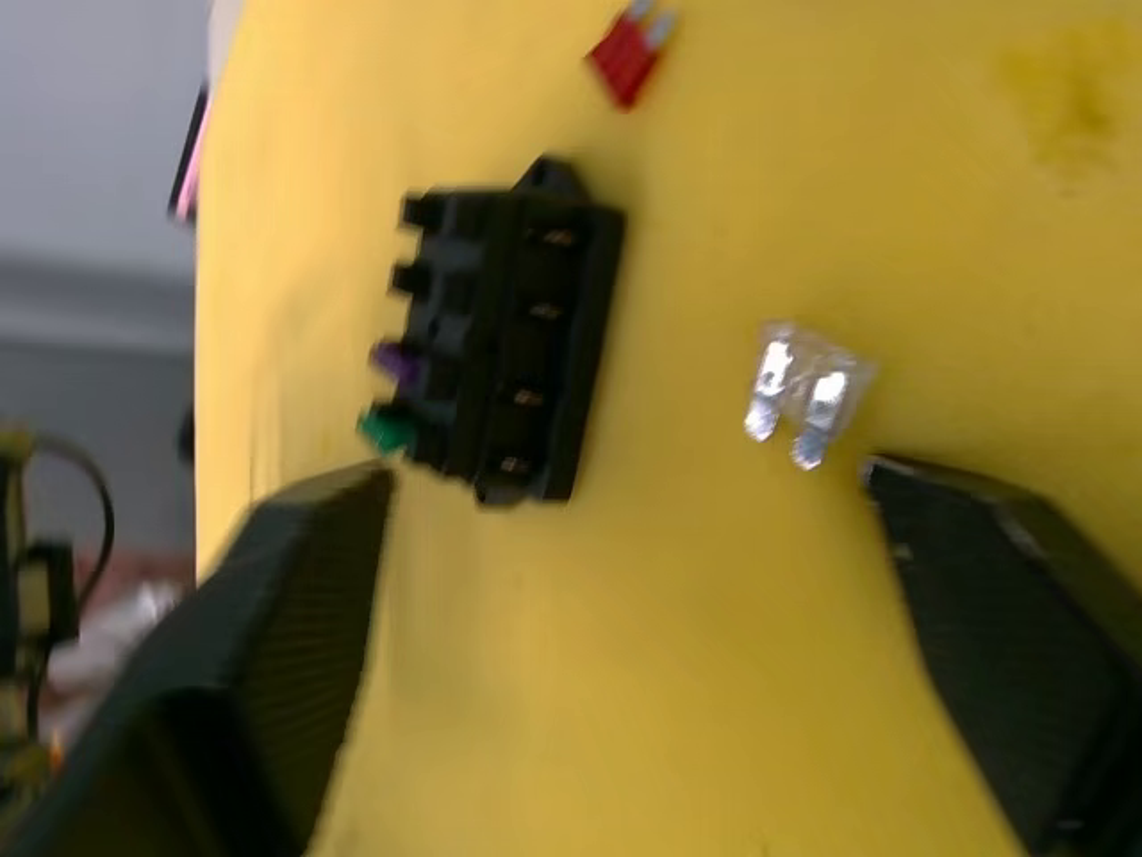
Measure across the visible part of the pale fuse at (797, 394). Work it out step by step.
Real size ≈ 1.6 cm
Opposite edges: (758, 373), (846, 420)
Size in the image = √((846 − 758)² + (420 − 373)²) = 100 px
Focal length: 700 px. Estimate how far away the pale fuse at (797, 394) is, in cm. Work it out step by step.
Distance from the camera = focal length × real size / size in the image = 700 × 1.6 / 100 = 11.2 cm
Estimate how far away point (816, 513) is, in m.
0.104
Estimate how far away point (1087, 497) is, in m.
0.078
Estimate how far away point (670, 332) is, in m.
0.134
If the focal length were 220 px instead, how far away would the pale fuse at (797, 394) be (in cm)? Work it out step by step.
Distance from the camera = focal length × real size / size in the image = 220 × 1.6 / 100 = 3.5 cm
